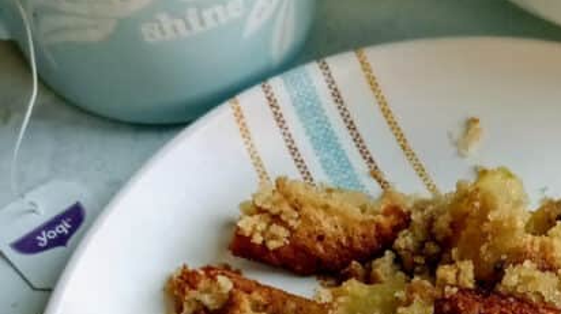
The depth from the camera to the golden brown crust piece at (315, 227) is forty-three centimetres.
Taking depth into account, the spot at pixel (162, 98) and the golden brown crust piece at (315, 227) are six centimetres apart.
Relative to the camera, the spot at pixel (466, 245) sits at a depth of forty-three centimetres.
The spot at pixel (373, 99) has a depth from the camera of forty-six centimetres.
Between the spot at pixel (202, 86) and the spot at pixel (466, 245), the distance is eight centimetres.
